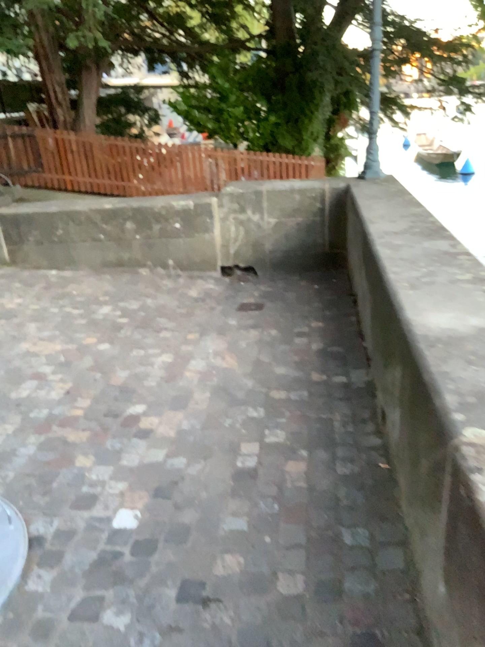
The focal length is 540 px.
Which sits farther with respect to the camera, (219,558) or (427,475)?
(219,558)

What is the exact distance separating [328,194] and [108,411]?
3047 mm

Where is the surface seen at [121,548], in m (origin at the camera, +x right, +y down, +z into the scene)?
(-0.42, 0.81, 1.90)

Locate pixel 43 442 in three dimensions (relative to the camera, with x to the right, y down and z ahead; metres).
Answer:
(-0.94, 0.59, 2.57)

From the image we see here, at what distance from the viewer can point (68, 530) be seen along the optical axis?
200 centimetres

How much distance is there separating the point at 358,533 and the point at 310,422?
765mm

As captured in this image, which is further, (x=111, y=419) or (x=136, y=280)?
(x=136, y=280)

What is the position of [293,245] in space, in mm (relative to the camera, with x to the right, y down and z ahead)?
(470, -649, 4957)

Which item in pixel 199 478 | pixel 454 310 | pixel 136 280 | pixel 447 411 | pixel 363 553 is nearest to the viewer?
pixel 447 411

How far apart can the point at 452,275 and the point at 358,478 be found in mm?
925

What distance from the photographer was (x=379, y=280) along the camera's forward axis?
2.35 meters

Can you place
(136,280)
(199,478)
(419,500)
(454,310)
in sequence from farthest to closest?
(136,280), (199,478), (454,310), (419,500)

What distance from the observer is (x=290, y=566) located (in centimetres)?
177

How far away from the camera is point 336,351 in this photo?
132 inches

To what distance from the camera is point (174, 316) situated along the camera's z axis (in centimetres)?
409

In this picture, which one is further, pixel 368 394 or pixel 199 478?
pixel 368 394

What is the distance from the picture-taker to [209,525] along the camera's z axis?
6.49 feet

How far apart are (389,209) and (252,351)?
4.18ft

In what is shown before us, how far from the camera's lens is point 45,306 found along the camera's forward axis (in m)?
4.36

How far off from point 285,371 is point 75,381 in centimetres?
122

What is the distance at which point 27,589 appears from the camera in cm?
175

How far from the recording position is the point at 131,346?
142 inches

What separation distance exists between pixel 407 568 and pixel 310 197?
373 cm
